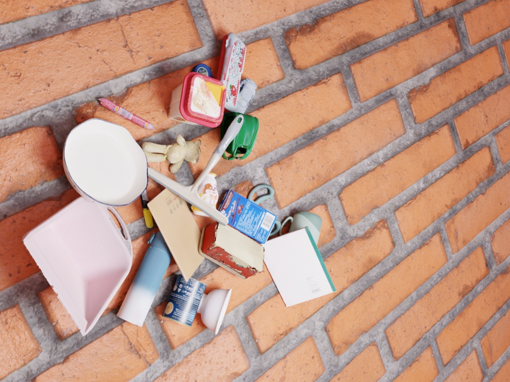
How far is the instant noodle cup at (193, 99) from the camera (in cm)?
117.7
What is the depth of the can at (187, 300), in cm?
117.9
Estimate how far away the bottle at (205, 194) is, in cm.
122.2
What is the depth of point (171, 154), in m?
1.149
